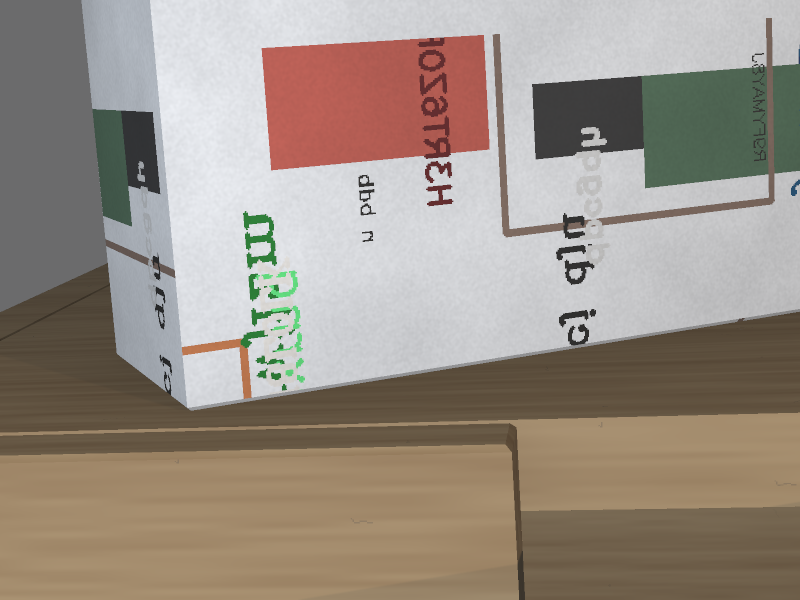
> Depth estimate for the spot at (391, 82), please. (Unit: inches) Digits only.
9.9
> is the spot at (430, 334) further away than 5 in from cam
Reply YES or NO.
YES
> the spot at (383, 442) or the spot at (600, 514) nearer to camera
spot at (383, 442)
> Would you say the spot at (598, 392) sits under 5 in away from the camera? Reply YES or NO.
NO
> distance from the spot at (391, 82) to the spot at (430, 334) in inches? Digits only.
1.9
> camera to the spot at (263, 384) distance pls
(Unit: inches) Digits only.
9.8
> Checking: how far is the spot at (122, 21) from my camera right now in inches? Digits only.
9.9
